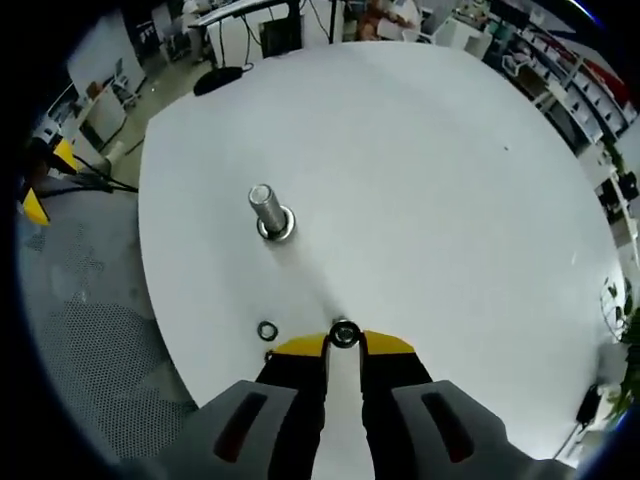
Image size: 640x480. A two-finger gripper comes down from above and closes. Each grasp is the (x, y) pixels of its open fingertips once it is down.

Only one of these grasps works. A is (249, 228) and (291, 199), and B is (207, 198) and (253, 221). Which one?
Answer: A

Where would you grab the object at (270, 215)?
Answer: [[249, 227], [293, 202]]

